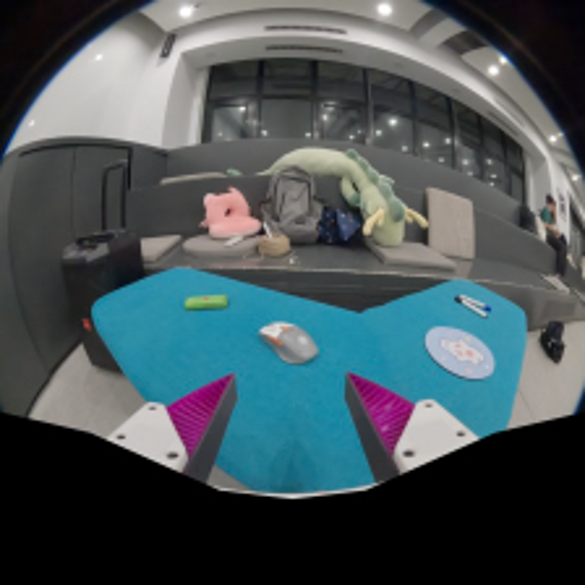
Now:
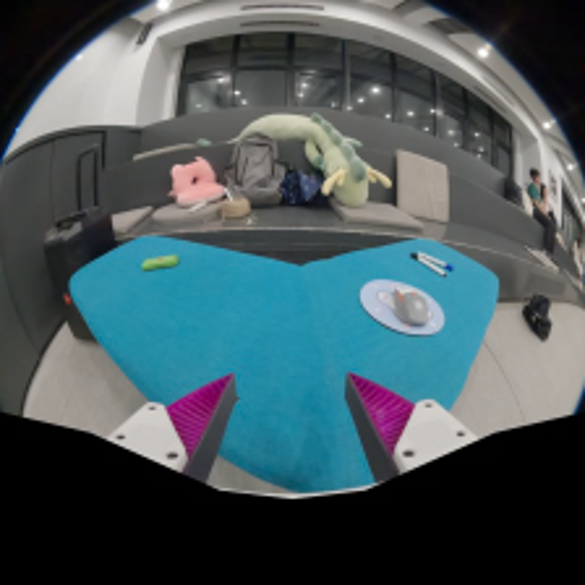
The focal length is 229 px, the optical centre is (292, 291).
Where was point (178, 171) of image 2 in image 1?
[211, 200]
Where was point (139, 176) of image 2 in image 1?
[168, 201]
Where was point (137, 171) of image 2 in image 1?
[166, 195]
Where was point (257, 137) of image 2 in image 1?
[293, 171]
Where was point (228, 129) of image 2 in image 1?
[258, 160]
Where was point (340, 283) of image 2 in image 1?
[403, 332]
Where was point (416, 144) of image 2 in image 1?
[440, 179]
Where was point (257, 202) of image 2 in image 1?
[295, 239]
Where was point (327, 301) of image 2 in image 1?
[397, 352]
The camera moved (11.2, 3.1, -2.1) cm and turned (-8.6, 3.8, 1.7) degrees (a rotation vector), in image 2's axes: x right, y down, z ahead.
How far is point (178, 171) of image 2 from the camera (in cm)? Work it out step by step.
Same point in image 1: (211, 200)
Lens distortion: too large to triangulate
Estimated depth: about 105.2 cm
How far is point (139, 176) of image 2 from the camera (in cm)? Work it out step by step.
Same point in image 1: (168, 201)
Lens distortion: too large to triangulate
Estimated depth: about 113.1 cm
